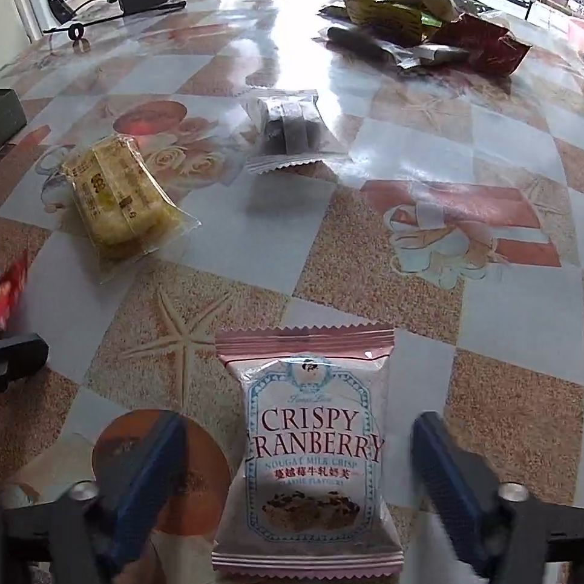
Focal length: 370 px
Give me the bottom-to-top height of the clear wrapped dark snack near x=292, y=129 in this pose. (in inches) 1 inch
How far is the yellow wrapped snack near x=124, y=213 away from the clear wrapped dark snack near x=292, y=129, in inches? 3 inches
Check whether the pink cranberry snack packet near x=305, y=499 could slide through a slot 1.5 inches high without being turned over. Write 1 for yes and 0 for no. 1
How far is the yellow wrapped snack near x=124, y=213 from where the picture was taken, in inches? 6 inches
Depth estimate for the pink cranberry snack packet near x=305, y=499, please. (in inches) 4 inches
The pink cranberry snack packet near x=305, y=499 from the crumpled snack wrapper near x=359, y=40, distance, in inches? 12 inches
